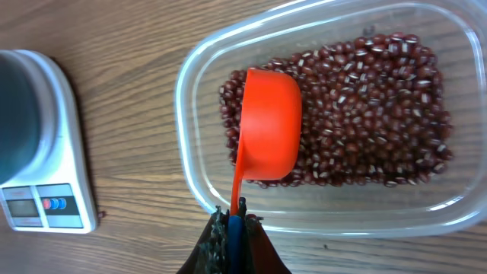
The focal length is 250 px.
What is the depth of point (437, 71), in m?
0.13
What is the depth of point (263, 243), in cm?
6.8
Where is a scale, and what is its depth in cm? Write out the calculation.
Position in the image: (46, 199)
Endpoints: (49, 58), (49, 231)
Size in pixels = 231 - 58 = 173 px
True size ≈ 21.0 cm
Depth = focal length * true size / size in pixels = 250 * 21.0 / 173 = 30.3 cm
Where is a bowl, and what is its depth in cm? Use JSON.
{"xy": [369, 211], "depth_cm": 18.4}
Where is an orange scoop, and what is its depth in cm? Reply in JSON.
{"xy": [271, 103], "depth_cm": 12.5}
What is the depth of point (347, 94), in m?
0.16
